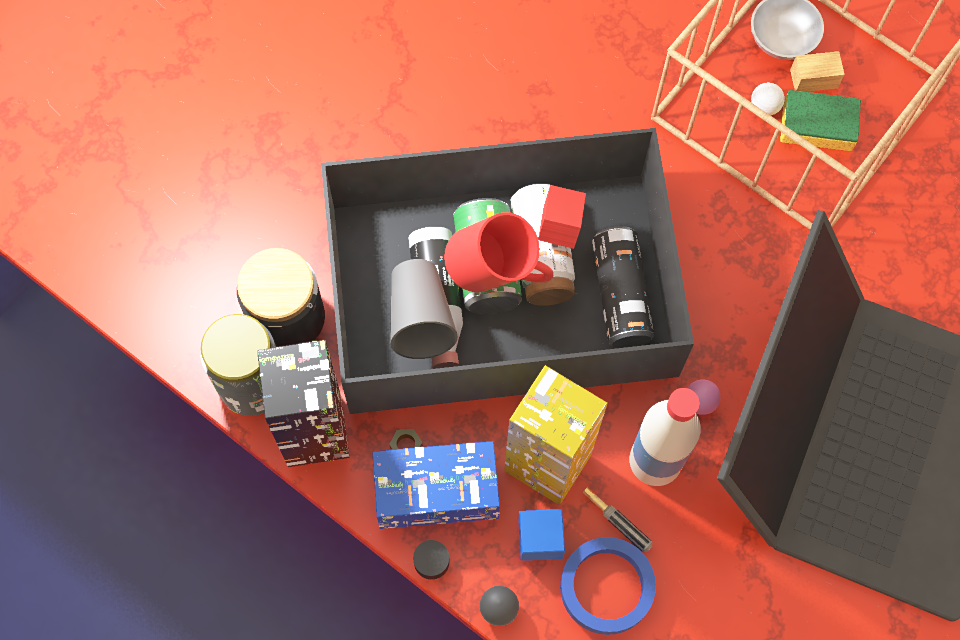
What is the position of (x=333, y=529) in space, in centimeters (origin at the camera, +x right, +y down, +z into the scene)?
(-22.9, 32.8, 232.4)

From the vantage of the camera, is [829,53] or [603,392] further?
[829,53]

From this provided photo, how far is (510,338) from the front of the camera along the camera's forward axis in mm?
1720

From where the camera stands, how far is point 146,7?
1.866 m

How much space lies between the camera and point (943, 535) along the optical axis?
163.8 centimetres

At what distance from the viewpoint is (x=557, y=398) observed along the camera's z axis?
1477mm

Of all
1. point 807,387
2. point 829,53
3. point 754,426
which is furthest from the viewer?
point 829,53

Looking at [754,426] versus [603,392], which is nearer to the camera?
[754,426]

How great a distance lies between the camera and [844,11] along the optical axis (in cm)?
185.8

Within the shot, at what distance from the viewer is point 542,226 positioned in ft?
5.436

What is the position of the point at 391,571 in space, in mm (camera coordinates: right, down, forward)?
(-137, 390, 2303)

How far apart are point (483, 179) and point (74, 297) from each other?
1.634ft

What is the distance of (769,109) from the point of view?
1794 mm

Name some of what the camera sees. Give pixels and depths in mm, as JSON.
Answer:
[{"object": "bowl", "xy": [787, 27], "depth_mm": 1859}, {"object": "mug", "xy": [500, 252], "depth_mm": 1675}]

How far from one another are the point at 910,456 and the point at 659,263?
356 millimetres

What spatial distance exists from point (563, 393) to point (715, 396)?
0.853 ft

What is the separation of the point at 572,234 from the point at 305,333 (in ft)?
1.050

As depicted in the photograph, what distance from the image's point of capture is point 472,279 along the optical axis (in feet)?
5.302
